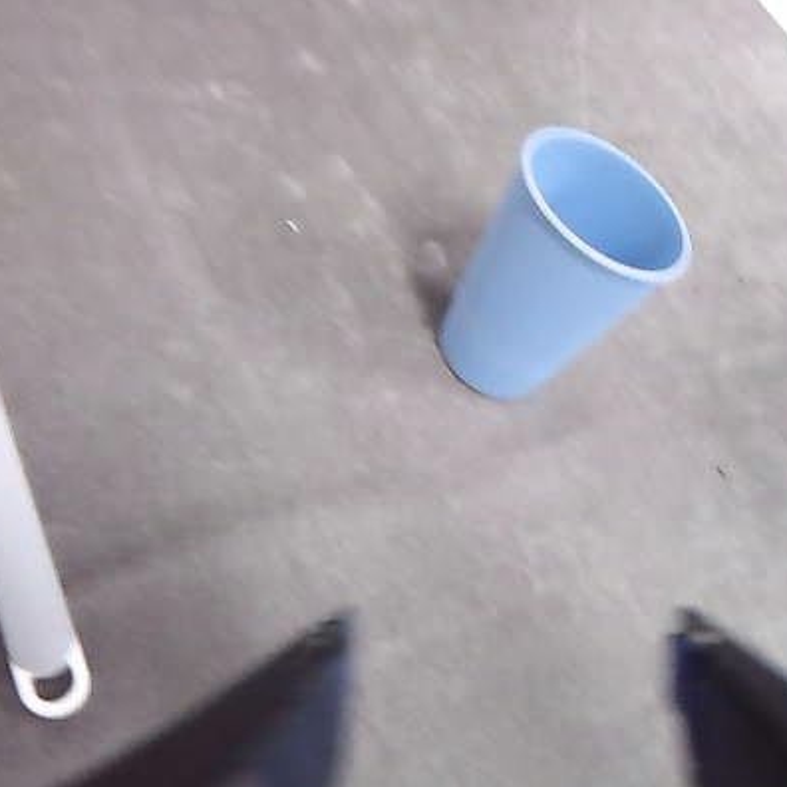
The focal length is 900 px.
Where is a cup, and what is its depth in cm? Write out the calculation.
Pixel: (517, 336)
Edges: (517, 395), (627, 155)
Size in the image = √((627 − 517)² + (395 − 155)²) = 264 px
Physical size ≈ 11.8 cm
Distance from the camera = focal length × physical size ÷ size in the image = 900 × 11.8 ÷ 264 = 40.2 cm
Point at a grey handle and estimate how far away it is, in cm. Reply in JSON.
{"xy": [40, 636], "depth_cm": 27.2}
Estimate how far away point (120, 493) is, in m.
0.318
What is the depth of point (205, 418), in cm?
35.1
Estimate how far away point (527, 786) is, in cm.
33.6
